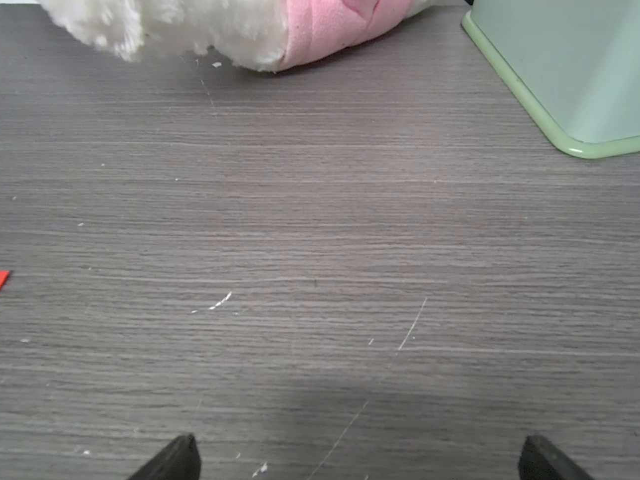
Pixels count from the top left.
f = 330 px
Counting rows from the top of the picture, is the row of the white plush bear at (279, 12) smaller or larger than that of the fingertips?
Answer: Smaller.
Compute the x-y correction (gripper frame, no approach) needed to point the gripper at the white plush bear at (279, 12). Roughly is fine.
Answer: Left 0.05m, then up 0.12m.
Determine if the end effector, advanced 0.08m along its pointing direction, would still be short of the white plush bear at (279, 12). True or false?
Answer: True.
